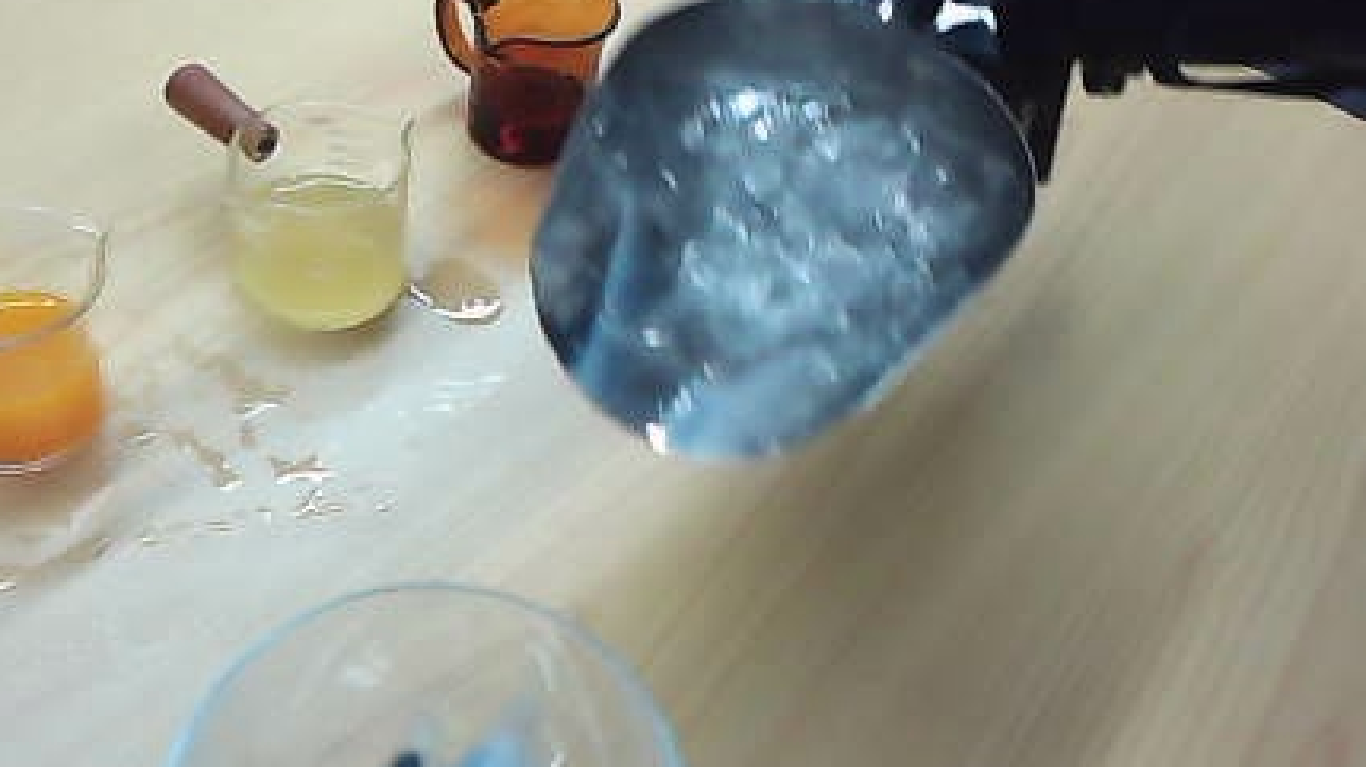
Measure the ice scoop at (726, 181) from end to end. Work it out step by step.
True size ≈ 11.7 cm
Endpoints: (608, 69), (913, 359)
Size in pixels = sqrt((913 - 608)^2 + (359 - 69)^2) = 421 px
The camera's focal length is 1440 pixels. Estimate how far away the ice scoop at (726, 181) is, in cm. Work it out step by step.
Depth = focal length * true size / size in pixels = 1440 * 11.7 / 421 = 40.0 cm
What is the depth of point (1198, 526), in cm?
48.3
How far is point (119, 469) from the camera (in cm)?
44.5
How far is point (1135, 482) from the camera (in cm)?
49.4
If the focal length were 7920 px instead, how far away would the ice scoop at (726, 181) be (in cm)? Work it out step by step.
Depth = focal length * true size / size in pixels = 7920 * 11.7 / 421 = 220.1 cm
